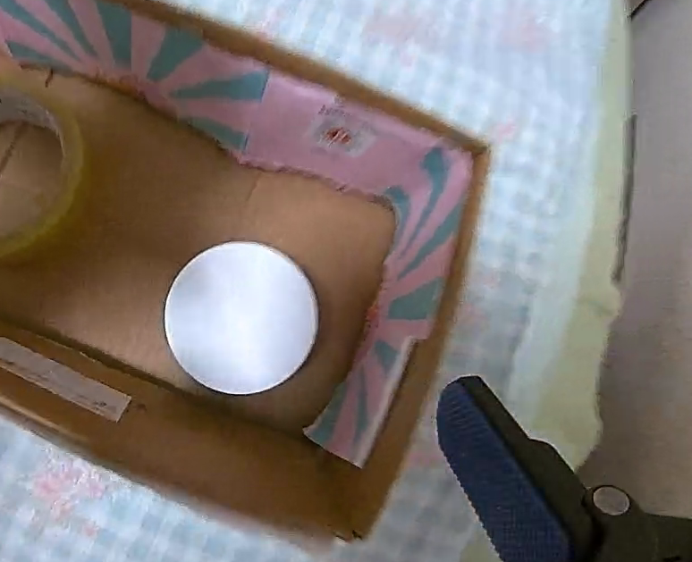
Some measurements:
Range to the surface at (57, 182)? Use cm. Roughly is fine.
26 centimeters
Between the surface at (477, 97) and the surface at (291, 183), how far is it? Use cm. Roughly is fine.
14 centimeters
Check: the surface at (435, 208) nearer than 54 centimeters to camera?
yes
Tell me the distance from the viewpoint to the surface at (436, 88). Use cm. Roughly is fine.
33 centimeters
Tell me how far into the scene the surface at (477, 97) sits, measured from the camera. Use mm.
336 millimeters
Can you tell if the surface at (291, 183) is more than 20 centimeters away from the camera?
yes
